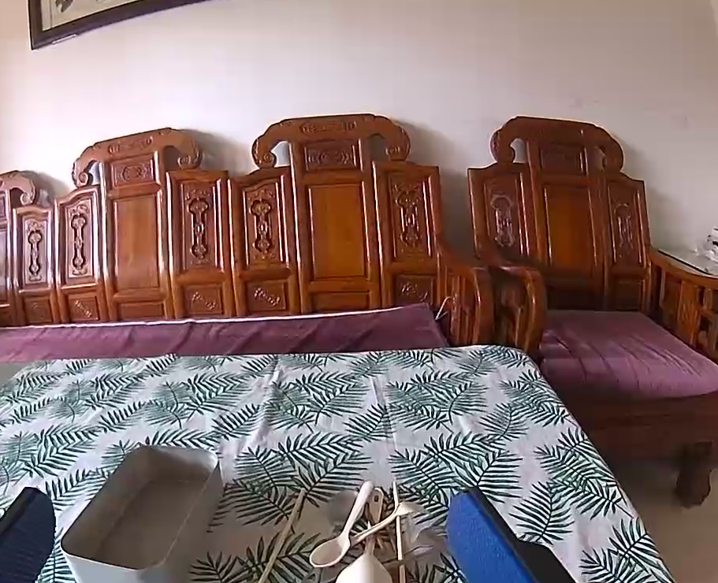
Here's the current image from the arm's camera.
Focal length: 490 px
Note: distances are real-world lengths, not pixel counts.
range the point at (42, 256) to the point at (397, 33): 156 centimeters.
grey rectangular box (x, y): (144, 531)
the point at (7, 356) depth (from camera): 126 centimeters.
